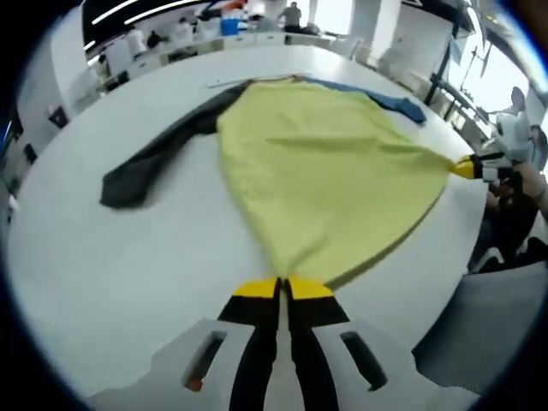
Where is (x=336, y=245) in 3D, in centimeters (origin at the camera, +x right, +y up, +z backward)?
(4.9, -3.8, -15.0)

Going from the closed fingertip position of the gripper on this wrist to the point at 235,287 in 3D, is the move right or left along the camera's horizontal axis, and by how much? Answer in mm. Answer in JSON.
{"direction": "left", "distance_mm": 34}

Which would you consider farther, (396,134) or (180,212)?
(396,134)

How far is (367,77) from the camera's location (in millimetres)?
506

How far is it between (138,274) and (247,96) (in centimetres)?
33.5

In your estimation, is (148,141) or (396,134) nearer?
(148,141)

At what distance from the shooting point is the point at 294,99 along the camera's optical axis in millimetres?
301

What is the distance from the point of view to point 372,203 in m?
0.179

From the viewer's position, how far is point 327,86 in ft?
1.196

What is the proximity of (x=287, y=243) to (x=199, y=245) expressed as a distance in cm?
8.0

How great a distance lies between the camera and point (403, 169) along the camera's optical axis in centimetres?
21.2

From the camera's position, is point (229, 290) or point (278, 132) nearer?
point (229, 290)

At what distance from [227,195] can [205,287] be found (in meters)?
0.094

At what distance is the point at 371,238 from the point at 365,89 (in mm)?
461

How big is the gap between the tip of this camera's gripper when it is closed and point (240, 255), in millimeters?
41

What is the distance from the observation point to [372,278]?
0.141 meters

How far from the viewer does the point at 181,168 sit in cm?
20.2

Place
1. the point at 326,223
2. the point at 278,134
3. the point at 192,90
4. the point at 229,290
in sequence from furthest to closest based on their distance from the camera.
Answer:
the point at 192,90, the point at 278,134, the point at 326,223, the point at 229,290

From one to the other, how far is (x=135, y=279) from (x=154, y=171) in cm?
13.0

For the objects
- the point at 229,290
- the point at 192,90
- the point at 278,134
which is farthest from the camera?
the point at 192,90

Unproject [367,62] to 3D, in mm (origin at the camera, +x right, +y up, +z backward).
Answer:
(1671, 2673, -2422)

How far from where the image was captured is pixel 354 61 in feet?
6.018

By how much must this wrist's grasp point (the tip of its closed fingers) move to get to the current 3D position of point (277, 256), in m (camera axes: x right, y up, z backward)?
(0.000, 0.007, -0.015)

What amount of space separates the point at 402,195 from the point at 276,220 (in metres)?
0.159

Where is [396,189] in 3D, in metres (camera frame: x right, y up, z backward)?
(0.144, 0.014, -0.193)

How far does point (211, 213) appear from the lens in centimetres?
17.0

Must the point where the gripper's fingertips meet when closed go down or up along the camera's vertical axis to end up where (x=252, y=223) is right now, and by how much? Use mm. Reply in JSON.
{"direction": "up", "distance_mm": 31}
